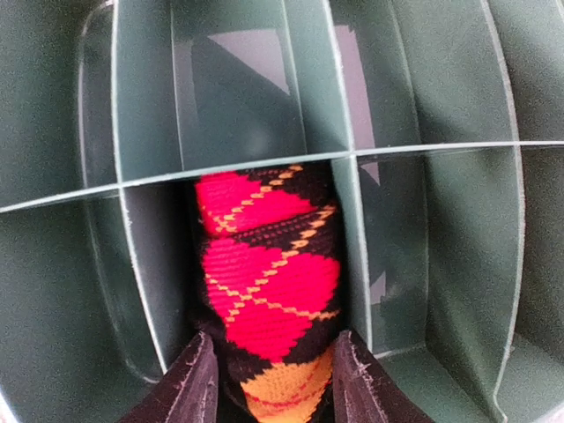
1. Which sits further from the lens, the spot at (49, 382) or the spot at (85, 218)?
spot at (85, 218)
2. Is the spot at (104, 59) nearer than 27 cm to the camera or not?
Yes
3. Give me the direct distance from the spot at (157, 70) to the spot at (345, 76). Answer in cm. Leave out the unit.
8.5
